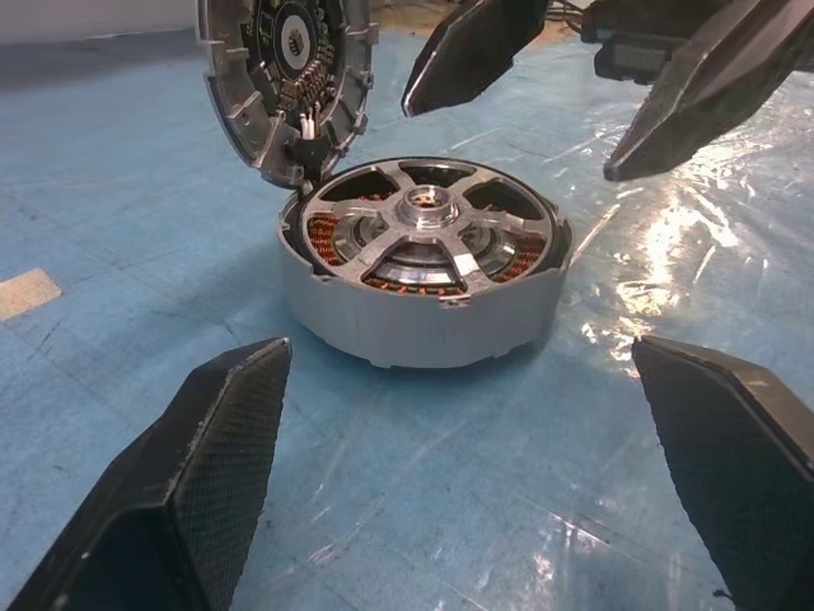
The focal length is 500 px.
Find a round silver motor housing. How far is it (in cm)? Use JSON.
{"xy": [386, 327], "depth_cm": 12.8}
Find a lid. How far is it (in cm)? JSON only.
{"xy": [289, 77], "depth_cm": 15.7}
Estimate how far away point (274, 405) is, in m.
0.095
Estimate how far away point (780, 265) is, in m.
0.221
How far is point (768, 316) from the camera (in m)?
0.190
